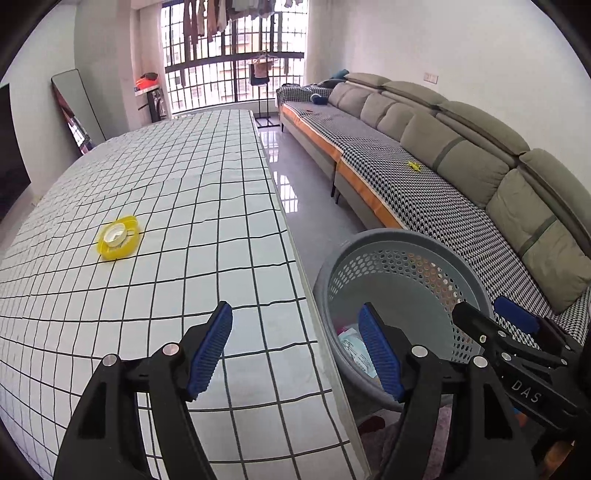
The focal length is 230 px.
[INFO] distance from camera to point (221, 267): 0.236 m.
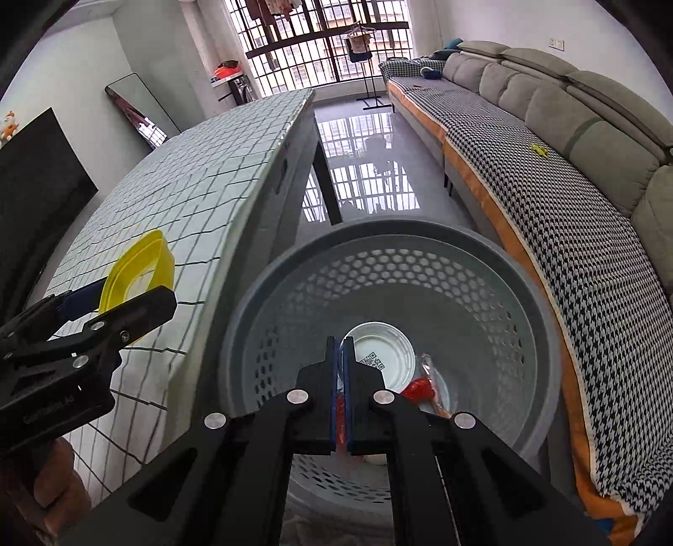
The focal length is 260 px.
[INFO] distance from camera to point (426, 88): 1.445 m.
